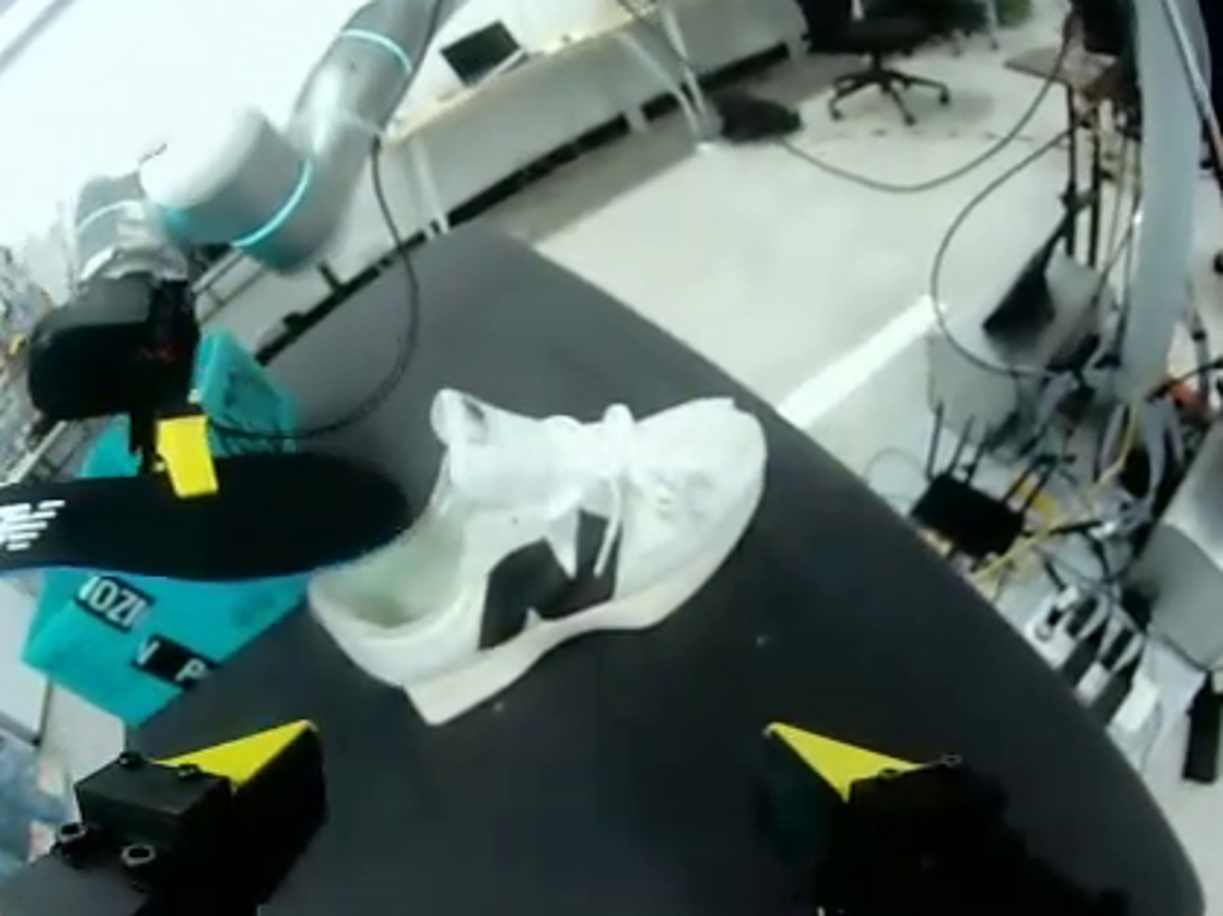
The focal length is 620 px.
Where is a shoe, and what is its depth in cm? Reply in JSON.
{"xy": [563, 528], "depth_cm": 33.7}
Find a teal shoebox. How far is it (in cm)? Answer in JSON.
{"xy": [127, 642], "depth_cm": 46.8}
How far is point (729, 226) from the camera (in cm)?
206.9
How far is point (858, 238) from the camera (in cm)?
171.7
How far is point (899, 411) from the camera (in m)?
1.267
